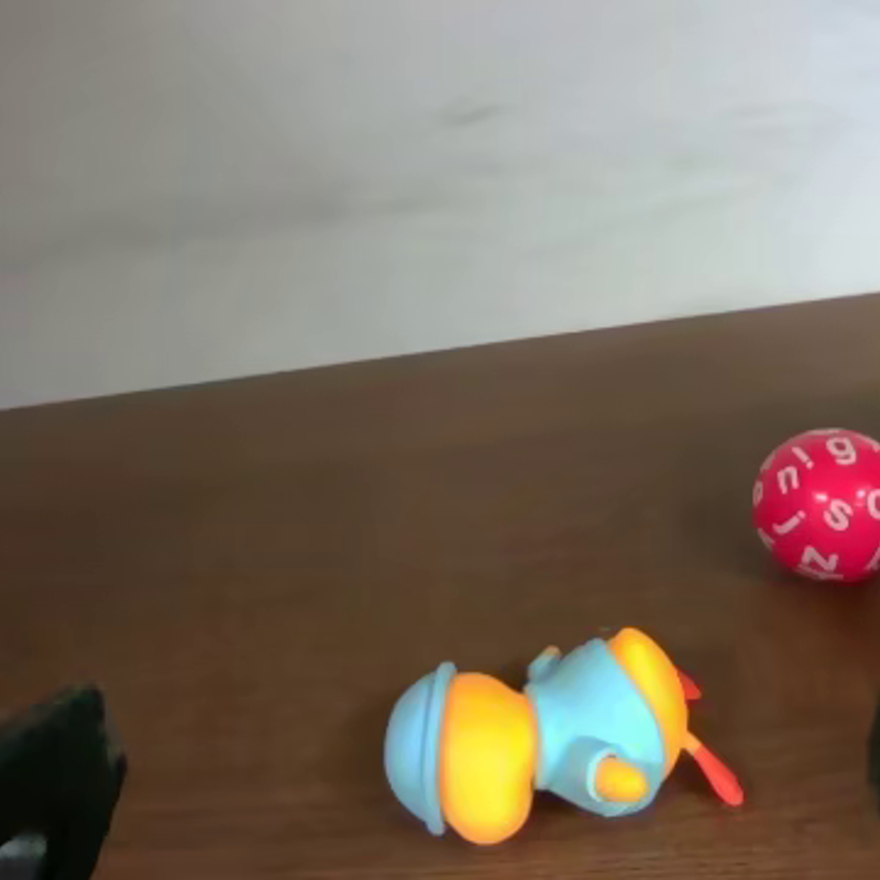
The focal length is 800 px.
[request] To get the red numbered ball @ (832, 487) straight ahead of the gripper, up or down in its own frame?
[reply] Shift down.
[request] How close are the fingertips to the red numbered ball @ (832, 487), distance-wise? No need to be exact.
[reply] The gap is 26 centimetres.
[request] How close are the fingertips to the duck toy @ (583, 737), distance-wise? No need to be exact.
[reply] The gap is 17 centimetres.
